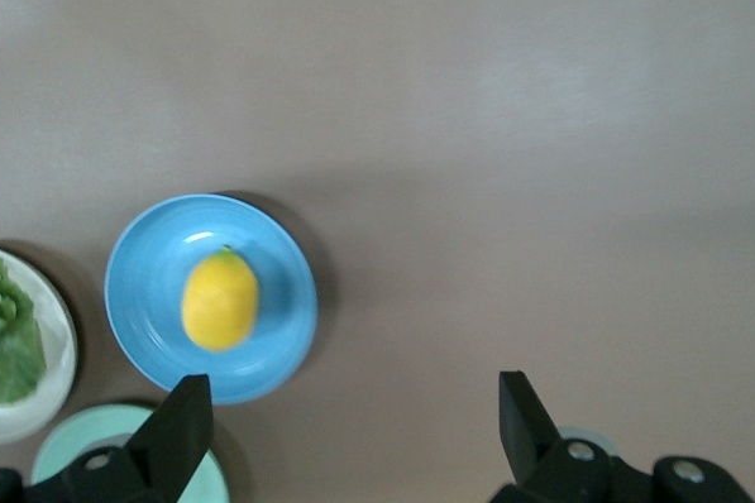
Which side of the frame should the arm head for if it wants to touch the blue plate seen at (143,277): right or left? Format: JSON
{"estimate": "left"}
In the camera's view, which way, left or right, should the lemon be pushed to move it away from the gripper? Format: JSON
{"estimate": "left"}
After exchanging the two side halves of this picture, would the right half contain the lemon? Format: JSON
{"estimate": "yes"}
